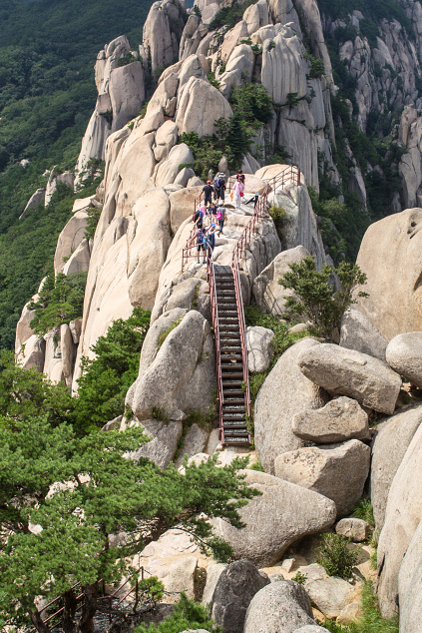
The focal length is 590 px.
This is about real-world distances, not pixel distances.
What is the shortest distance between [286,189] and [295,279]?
10.4 m

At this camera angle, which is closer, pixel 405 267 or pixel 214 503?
pixel 214 503

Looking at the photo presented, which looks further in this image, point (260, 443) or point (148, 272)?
point (148, 272)

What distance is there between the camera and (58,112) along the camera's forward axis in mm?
81140

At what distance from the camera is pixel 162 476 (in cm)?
1049

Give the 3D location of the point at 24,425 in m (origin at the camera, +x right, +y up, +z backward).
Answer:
(-3.75, -2.20, -12.01)

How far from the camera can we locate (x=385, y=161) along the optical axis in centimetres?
7331

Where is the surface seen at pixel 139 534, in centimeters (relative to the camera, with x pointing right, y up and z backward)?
(-134, -409, -1103)

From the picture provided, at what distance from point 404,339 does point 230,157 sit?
24595 mm

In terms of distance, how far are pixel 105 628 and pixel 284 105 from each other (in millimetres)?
43280

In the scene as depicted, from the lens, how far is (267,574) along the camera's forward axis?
12164 millimetres

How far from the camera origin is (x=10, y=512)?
9.92 meters

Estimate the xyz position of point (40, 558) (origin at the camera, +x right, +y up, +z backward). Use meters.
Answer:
(-2.37, -3.38, -8.26)

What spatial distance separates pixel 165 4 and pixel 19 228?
26658 mm

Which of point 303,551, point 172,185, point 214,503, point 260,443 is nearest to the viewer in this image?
point 214,503

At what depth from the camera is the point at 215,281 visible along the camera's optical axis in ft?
65.5

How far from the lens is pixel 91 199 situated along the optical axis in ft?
162

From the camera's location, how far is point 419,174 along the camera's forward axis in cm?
7234

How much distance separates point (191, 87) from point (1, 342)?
24522 millimetres

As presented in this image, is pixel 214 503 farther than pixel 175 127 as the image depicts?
No

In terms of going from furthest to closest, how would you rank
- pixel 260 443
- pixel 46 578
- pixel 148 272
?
pixel 148 272 > pixel 260 443 > pixel 46 578

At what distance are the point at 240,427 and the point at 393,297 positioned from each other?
20.5 ft

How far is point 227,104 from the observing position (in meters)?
39.6
